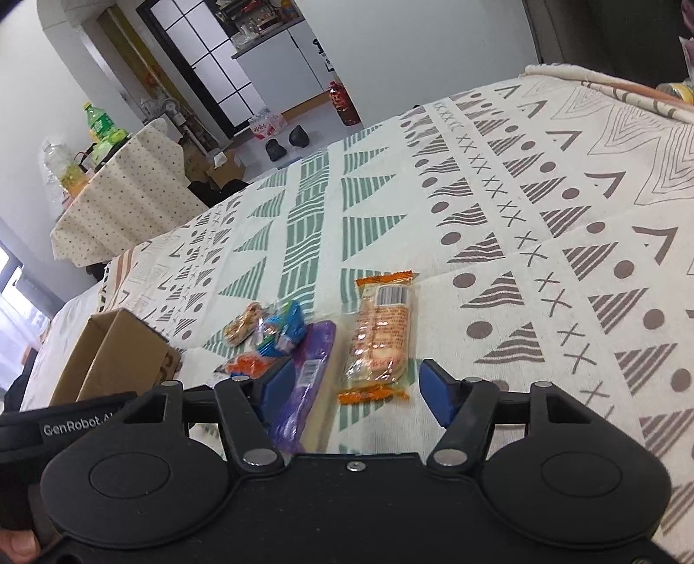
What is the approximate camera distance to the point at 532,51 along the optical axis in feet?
3.345

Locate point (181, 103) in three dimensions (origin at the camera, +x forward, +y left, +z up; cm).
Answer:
(249.9, 174.5, 181.4)

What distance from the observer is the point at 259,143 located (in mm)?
2361

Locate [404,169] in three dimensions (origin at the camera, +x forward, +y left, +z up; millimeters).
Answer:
(371, -57, 139)

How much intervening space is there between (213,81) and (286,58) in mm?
1012

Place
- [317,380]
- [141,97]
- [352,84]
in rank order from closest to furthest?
1. [317,380]
2. [352,84]
3. [141,97]

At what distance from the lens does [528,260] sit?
0.730 feet

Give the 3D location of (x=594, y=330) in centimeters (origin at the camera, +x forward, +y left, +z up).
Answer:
(16.4, -15.2, -2.9)

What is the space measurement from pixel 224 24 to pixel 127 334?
3.123 meters

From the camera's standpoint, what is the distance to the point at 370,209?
353 millimetres

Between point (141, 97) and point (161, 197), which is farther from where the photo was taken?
point (141, 97)

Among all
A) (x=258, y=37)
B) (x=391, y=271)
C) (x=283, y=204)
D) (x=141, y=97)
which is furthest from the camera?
(x=141, y=97)

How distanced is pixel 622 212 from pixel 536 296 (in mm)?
115

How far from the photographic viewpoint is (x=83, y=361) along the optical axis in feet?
1.054

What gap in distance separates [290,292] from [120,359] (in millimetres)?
200

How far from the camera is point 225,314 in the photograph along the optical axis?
0.356 m

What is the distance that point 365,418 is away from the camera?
20.3 centimetres

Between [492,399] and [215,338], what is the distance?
0.323 meters

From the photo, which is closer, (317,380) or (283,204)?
(317,380)

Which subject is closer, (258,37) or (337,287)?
(337,287)

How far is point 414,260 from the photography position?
27.5 centimetres

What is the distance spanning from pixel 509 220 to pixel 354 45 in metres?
1.335

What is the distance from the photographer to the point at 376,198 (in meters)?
0.361
